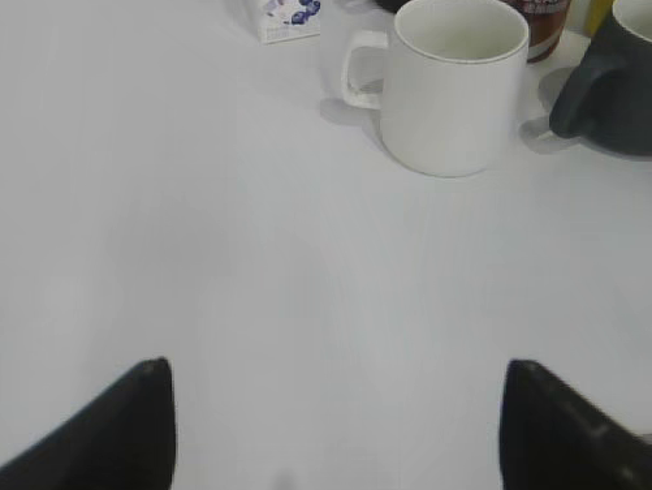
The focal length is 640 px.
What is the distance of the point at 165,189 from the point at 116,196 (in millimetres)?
31

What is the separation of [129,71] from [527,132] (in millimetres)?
307

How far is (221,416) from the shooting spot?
312mm

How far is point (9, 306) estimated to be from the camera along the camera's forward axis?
35.5cm

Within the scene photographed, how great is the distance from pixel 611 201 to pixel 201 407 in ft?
0.91

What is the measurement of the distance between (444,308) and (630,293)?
10.3cm

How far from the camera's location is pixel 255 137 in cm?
44.9

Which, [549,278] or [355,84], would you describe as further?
[355,84]

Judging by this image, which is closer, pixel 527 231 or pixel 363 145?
pixel 527 231

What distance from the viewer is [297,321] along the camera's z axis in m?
0.35

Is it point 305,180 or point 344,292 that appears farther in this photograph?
point 305,180

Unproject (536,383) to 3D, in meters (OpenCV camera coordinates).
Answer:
(0.034, 0.022, 0.105)

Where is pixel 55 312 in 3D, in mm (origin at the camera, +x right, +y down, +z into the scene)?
(-149, 37, 353)

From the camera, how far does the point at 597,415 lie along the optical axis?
0.10 metres

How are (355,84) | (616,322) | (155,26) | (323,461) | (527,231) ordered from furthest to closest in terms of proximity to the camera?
(155,26) > (355,84) > (527,231) > (616,322) > (323,461)

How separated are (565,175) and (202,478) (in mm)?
291

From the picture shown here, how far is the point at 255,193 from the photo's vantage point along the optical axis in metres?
0.41

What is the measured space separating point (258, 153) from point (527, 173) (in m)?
0.18

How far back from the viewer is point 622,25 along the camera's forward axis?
0.39m

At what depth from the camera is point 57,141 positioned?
0.45 metres

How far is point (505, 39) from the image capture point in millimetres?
406

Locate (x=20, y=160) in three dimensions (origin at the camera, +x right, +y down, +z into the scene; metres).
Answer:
(-0.207, -0.057, 0.434)

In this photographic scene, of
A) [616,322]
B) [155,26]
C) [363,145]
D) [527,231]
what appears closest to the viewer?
[616,322]
